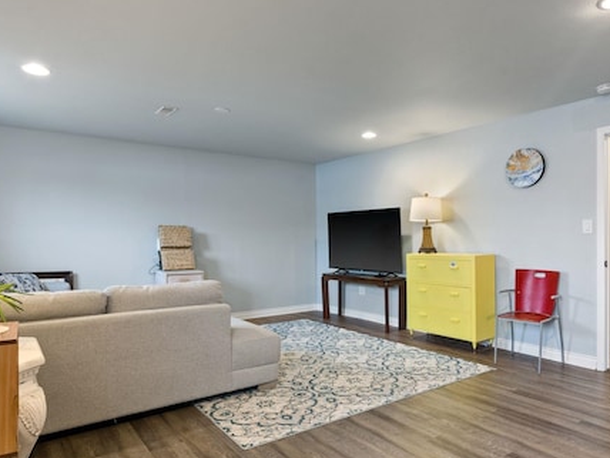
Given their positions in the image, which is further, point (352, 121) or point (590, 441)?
point (352, 121)

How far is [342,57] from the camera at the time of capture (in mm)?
2922

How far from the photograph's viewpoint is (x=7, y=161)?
499 centimetres

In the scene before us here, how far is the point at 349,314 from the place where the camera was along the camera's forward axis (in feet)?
20.5

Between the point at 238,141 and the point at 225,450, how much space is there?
13.0ft

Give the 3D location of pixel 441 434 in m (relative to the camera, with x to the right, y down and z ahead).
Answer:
(0.80, 1.20, 2.36)

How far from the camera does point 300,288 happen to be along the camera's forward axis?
22.5 ft

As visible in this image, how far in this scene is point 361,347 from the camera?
4.36 metres

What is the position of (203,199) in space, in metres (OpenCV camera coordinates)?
(-1.38, -0.40, 6.11)

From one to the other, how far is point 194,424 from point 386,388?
4.56ft

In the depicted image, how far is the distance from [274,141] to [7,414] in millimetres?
4581

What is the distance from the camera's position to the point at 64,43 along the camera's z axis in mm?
2855

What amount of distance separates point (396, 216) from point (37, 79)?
144 inches

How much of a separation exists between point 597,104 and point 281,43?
109 inches

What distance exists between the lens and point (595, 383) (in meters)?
3.09

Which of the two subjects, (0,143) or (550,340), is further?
(0,143)

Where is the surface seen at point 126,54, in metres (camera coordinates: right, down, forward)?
(-1.15, -1.13, 3.00)

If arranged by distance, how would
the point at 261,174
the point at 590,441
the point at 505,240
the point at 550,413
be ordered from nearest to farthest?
the point at 590,441 < the point at 550,413 < the point at 505,240 < the point at 261,174

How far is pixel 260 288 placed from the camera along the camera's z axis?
6.50 m

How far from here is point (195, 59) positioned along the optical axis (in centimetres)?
304

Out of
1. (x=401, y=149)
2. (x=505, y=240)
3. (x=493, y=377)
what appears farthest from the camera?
(x=401, y=149)

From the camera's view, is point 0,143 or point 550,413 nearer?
point 550,413

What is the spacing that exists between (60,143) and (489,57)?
4.70 metres
